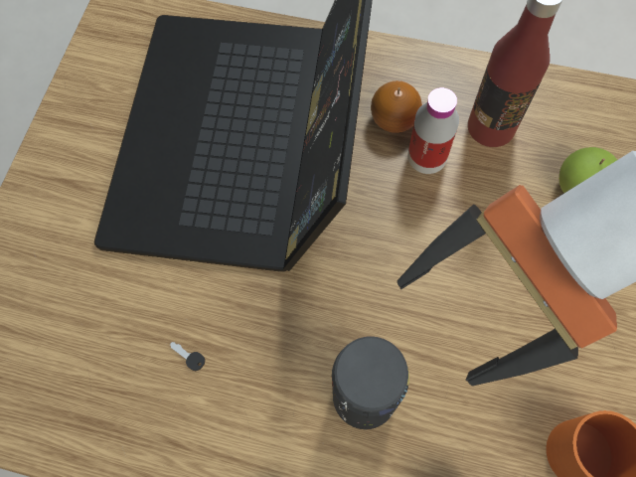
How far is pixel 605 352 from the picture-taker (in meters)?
0.69

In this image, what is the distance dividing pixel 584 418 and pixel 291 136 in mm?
450

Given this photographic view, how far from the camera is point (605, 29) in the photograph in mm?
1887

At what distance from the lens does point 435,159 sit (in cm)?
74.2

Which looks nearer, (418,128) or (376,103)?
(418,128)

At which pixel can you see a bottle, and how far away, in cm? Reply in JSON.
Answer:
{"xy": [513, 76], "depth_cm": 65.6}

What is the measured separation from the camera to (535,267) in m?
0.39

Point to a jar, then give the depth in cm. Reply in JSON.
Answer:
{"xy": [369, 382], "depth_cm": 53.3}

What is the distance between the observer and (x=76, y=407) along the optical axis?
0.68 m

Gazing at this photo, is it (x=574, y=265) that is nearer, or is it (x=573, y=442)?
(x=574, y=265)

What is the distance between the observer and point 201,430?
0.67m

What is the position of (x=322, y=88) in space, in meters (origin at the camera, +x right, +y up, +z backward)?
(0.005, 0.172, -0.732)

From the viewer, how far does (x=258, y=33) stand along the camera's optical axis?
0.84 m

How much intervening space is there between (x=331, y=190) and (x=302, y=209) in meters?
0.12

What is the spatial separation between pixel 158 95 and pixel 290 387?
1.328 feet

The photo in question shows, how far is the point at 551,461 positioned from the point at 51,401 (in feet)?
1.73

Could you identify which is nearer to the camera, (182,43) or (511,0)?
(182,43)

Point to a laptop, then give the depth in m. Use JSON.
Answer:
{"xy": [238, 140], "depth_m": 0.785}

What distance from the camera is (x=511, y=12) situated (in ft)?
6.30

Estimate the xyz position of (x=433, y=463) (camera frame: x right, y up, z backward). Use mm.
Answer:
(119, -231, -653)

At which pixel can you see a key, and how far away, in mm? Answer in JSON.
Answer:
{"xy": [190, 358], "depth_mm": 697}
